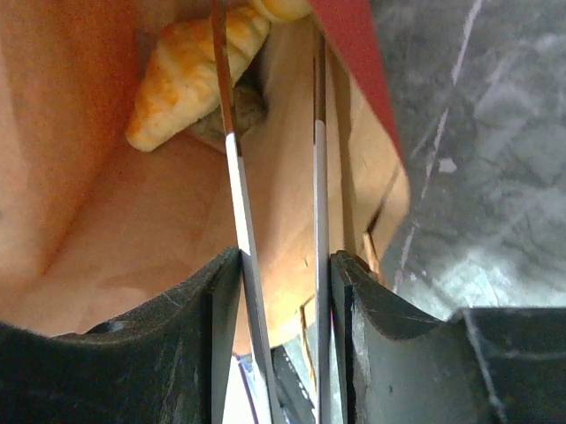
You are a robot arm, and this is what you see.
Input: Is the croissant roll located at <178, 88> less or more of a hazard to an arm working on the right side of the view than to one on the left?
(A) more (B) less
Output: B
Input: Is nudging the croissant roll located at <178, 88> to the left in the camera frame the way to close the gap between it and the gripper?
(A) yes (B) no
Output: B
